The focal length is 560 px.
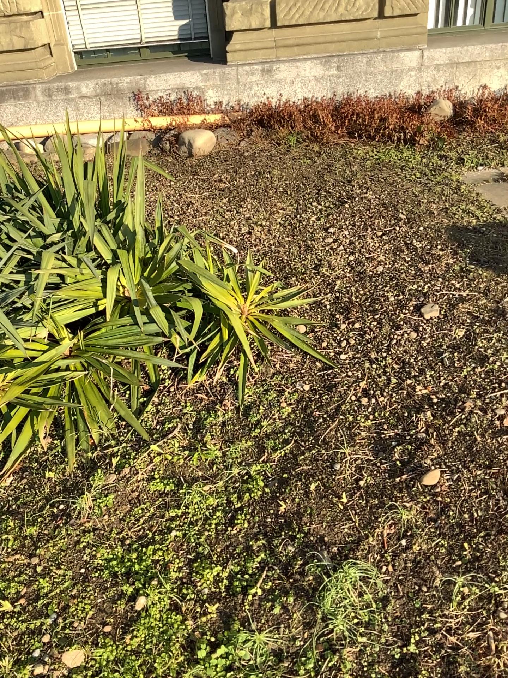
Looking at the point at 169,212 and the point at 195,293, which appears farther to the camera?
the point at 169,212

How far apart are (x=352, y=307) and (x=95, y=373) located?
114cm

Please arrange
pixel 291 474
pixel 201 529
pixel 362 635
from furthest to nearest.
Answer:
pixel 291 474 → pixel 201 529 → pixel 362 635

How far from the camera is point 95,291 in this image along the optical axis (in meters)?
2.17

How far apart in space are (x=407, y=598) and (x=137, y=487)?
841 mm

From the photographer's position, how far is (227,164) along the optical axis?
454 cm

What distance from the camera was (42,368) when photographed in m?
2.05

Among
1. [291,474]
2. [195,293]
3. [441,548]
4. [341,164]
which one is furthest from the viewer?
[341,164]

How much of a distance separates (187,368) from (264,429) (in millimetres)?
422

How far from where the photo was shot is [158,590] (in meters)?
1.46

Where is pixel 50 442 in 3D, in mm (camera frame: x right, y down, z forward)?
(-693, 378, 1915)

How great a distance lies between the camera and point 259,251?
305cm

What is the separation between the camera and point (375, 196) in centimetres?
371

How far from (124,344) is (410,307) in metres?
1.24

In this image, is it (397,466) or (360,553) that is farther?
(397,466)

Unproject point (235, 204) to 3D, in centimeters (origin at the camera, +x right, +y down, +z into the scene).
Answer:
(-12, -85, 372)

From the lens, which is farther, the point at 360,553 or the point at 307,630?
the point at 360,553

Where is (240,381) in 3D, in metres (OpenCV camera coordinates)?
(-0.05, 0.19, 2.11)

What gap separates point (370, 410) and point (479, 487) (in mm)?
449

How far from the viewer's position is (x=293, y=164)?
4.47m

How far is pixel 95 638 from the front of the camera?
4.55 ft

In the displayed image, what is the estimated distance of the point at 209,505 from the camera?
65.9 inches

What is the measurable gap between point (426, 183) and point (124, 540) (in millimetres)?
3266
